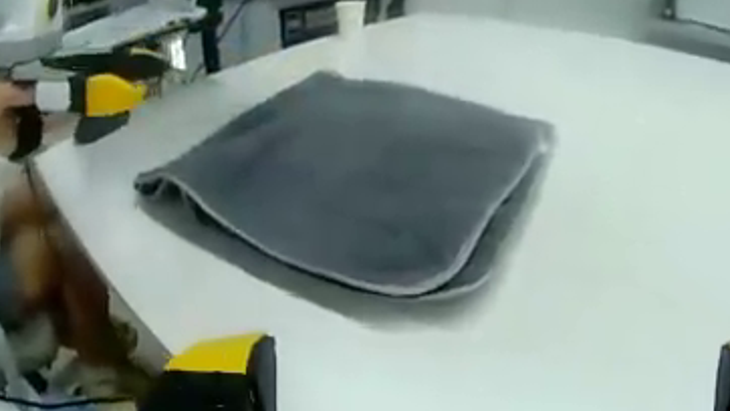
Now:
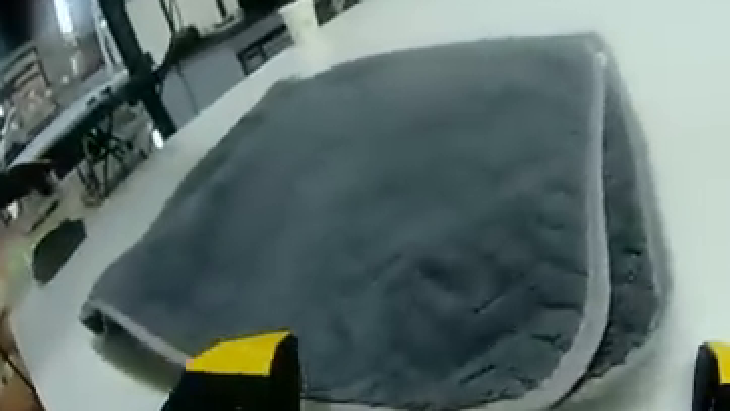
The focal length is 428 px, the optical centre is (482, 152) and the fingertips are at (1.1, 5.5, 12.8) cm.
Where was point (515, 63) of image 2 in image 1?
[487, 129]
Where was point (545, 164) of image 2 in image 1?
[468, 199]
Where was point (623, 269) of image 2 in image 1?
[477, 260]
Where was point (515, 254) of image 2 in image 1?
[429, 235]
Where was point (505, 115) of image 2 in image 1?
[461, 161]
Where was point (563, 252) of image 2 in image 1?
[452, 242]
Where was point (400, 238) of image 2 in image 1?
[374, 207]
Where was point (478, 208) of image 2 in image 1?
[423, 208]
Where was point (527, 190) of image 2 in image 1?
[451, 208]
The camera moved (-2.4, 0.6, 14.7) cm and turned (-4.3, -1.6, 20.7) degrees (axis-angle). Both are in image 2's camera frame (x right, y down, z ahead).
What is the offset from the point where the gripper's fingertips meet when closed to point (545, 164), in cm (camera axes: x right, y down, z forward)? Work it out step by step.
Match in image 1: (468, 199)
Lens distortion: small
Corrected for the turn = (468, 199) rotated by (4.3, 1.6, -20.7) degrees = (491, 167)
Shift in x = 491 - 545 = -54 px
Pixels from centre = 491 - 482 = 9 px
Depth = (focal length * move right - pixels from centre * move ahead) / shift = (428 * (-2.4) - 9 * 14.7) / (-54) = (-1027.2 - 132.3) / (-54) = -1159.5 / (-54) = 21.5 cm
Right of the camera = (x - centre x) * depth / focal length = (545 - 482) * 21.5 / 428 = 3.2 cm
Down from the camera = (y - centre y) * depth / focal length = (164 - 152) * 21.5 / 428 = 0.6 cm
Offset = (right, down, depth) - fingertips = (3.2, 0.6, 21.5) - (1.1, 5.5, 12.8) = (2.1, -4.9, 8.7) cm
Between the fingers? no
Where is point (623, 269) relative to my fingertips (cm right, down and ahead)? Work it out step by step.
Match in image 1: (477, 260)
Lens distortion: too large to triangulate
Depth ≈ 14.3 cm
Right of the camera ≈ 5.0 cm
Down from the camera ≈ 4.2 cm
Offset = (right, down, depth) - fingertips = (5.0, 4.2, 14.3) - (1.1, 5.5, 12.8) = (3.9, -1.3, 1.5) cm
Between the fingers? no
